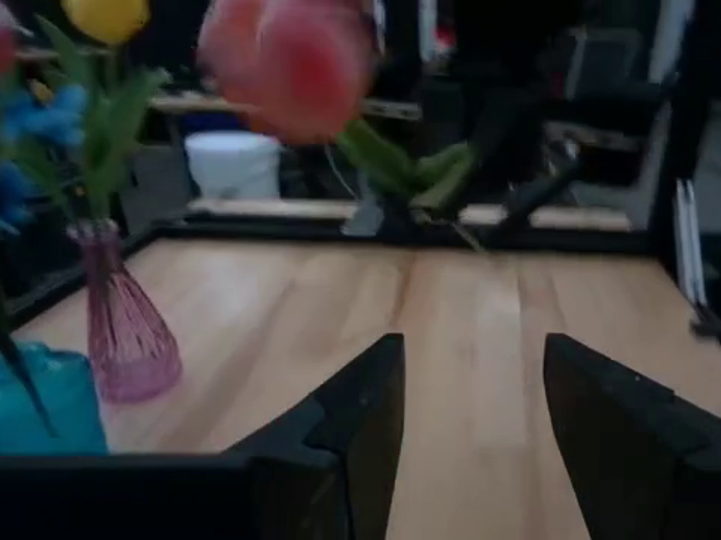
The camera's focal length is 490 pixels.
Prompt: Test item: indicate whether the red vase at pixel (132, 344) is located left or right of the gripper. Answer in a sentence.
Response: The red vase at pixel (132, 344) lies to the gripper's left.

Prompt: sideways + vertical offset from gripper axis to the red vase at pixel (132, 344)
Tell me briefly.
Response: It's 26.5 cm to the left and 13.9 cm down.

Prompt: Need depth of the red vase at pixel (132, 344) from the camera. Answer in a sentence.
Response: From the viewpoint of this photo, the red vase at pixel (132, 344) is 40.7 cm away.

